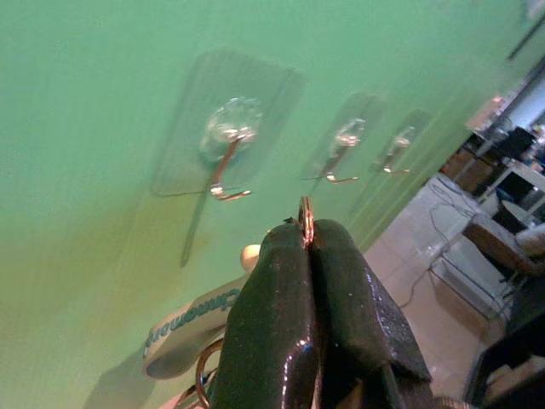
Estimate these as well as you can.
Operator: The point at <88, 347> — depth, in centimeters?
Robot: 16.0 centimeters
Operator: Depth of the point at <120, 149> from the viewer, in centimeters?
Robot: 10.2 centimeters
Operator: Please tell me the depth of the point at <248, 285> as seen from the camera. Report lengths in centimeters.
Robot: 7.0 centimeters
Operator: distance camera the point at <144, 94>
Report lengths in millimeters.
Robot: 96 millimeters
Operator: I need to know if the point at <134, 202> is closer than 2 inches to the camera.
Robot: nope
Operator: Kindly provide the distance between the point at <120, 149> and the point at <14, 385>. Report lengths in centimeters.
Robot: 11.8 centimeters
